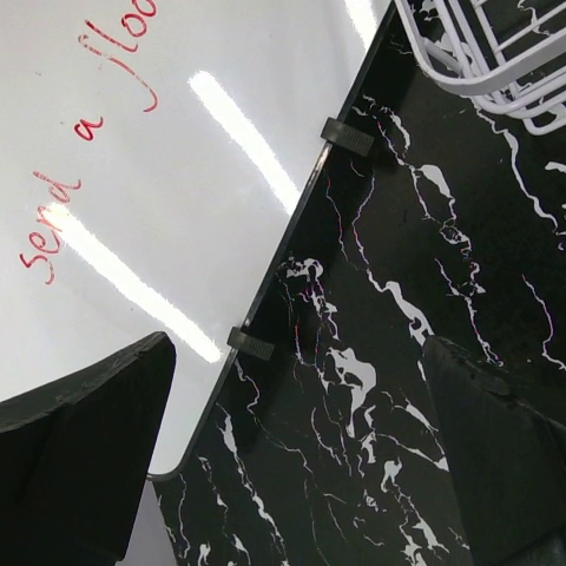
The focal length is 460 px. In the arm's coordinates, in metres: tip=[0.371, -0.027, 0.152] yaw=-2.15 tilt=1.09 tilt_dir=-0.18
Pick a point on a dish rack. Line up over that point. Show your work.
Dish rack: at (524, 61)
Going straight down, the gripper lands at: (446, 342)
Gap right in the image ≈ 0.066 m
Gap up in the image ≈ 0.087 m
Image right, in the arm's axes = (cos(yaw), sin(yaw)) = (cos(-2.15), sin(-2.15)) = (-0.547, -0.837)
Image up, in the arm's axes = (-sin(yaw), cos(yaw)) = (0.837, -0.547)
Move = gap right * image right + gap up * image up = 0.066 * (-0.547, -0.837) + 0.087 * (0.837, -0.547) = (0.037, -0.103) m
Target = tip + move = (0.371, -0.027) + (0.037, -0.103) = (0.408, -0.130) m
Distance to move = sqrt(0.037^2 + (-0.103)^2) = 0.109 m
Lined up to begin with (within 0.02 m)? 0.109 >= 0.02, so no
